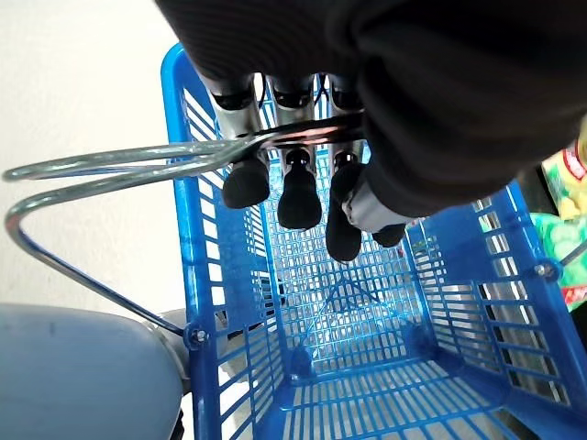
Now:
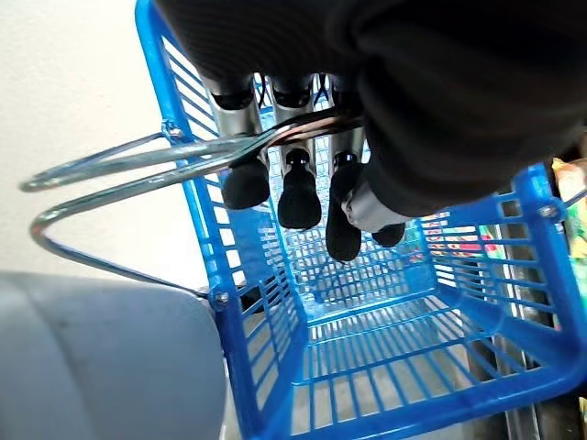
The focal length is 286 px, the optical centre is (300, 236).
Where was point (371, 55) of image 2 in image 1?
on the gripper
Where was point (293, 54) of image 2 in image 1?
on the gripper
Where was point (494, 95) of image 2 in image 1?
on the gripper
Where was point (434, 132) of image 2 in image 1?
on the gripper
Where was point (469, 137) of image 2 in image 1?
on the gripper
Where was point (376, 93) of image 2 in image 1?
on the gripper
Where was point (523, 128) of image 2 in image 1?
on the gripper
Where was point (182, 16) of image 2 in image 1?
on the gripper
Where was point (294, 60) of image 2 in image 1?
on the gripper
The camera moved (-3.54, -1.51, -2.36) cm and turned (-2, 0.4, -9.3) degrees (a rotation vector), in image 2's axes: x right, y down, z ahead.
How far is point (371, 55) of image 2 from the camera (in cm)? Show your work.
In image 1: it moves with the camera, so can't triangulate
Estimated depth: about 6.0 cm
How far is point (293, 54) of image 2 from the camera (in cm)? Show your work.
In image 1: it moves with the camera, so can't triangulate
Estimated depth: about 7.1 cm
